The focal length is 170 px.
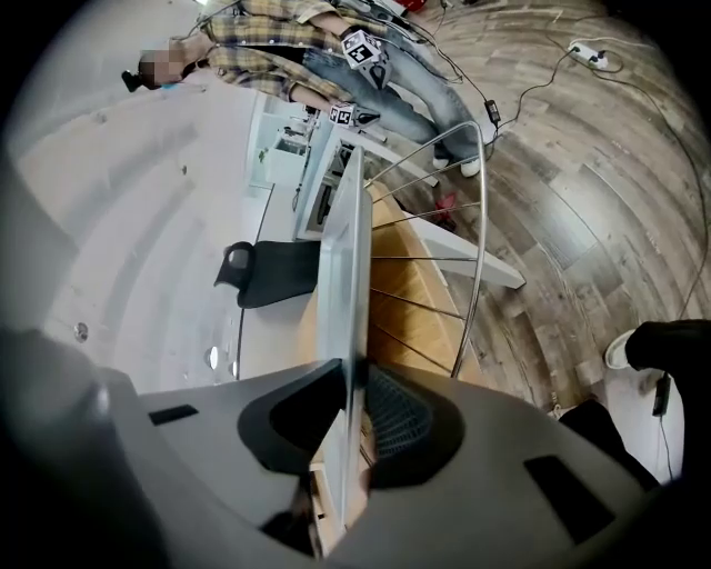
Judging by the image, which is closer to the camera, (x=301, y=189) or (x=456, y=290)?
(x=456, y=290)

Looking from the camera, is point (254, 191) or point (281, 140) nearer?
point (281, 140)

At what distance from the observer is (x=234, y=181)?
3729 mm

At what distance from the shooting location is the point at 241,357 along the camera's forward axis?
635mm

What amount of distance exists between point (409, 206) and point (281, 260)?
0.933 metres

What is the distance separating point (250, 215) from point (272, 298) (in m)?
5.468

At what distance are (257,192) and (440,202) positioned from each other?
5.633 metres

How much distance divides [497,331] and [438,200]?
0.781 meters

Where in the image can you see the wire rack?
(483, 222)

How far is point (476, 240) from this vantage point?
70.3 cm

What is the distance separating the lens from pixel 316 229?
1157 millimetres

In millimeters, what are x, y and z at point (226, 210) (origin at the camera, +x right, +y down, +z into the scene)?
(-3989, -2088, 4178)

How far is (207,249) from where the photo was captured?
4.466 metres

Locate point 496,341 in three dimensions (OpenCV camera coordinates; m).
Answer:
(0.610, 0.275, 0.588)

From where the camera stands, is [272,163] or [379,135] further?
[379,135]

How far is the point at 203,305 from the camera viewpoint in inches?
164.69

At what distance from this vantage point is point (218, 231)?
4.481 metres

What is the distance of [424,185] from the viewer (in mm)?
999
